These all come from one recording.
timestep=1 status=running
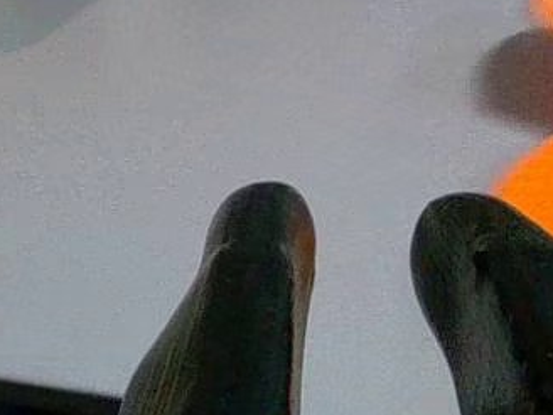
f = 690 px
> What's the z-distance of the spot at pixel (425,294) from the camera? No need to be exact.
Roughly 10 cm
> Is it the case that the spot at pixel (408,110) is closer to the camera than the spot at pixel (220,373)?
No
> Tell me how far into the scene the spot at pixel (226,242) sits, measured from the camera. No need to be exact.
Roughly 8 cm
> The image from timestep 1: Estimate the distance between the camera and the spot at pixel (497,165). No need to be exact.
Roughly 36 cm
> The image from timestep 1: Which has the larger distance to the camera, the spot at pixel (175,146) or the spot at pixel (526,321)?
The spot at pixel (175,146)
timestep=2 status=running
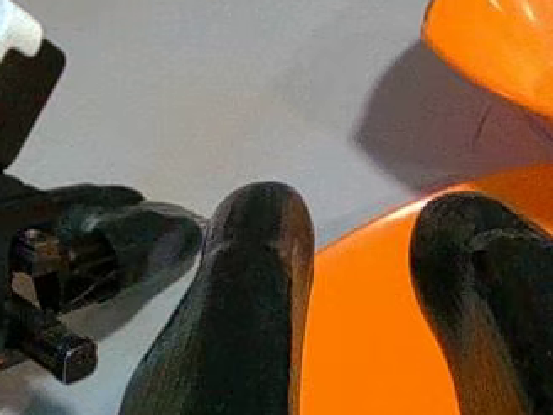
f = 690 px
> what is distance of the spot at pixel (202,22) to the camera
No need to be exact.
Roughly 41 cm
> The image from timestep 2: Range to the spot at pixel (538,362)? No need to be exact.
Roughly 6 cm
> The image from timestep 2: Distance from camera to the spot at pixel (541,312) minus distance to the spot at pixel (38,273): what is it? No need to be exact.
Roughly -14 cm
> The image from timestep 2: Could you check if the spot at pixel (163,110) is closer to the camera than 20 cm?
No
